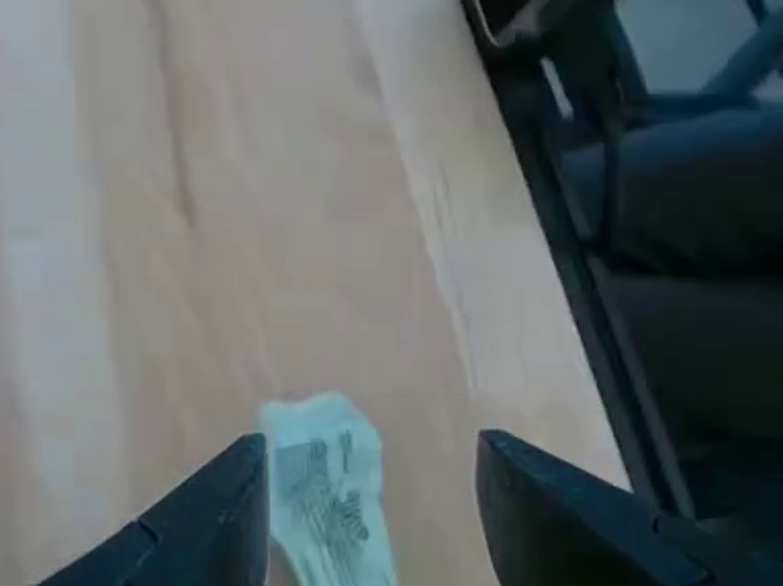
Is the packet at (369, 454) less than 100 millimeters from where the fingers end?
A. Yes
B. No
A

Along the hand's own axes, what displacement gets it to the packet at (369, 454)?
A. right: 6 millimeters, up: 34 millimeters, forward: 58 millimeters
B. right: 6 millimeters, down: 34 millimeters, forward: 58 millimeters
B

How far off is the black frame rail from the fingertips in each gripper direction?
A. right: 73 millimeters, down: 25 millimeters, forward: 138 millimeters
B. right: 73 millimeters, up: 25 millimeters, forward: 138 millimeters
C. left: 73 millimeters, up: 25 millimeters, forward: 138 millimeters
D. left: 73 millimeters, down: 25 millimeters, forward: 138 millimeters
B

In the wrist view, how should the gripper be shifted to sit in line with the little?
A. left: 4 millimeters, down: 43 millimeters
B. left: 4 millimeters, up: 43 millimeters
A

